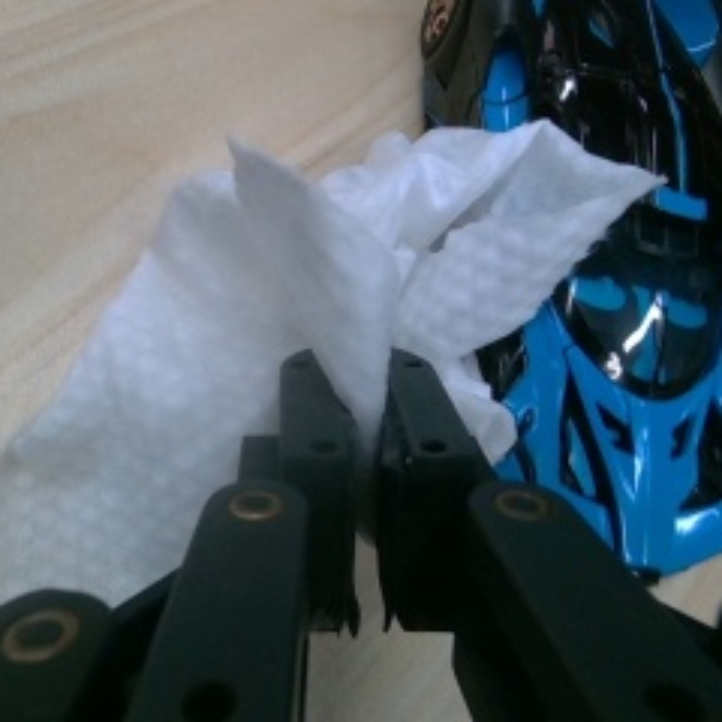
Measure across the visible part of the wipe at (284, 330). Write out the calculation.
True size ≈ 10.8 cm
Endpoints: (18, 433), (647, 191)
Size in pixels = sqrt((647 - 18)^2 + (433 - 191)^2) = 674 px
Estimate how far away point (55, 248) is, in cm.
11.5
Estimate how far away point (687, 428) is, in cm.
11.3
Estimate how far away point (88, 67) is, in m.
0.129
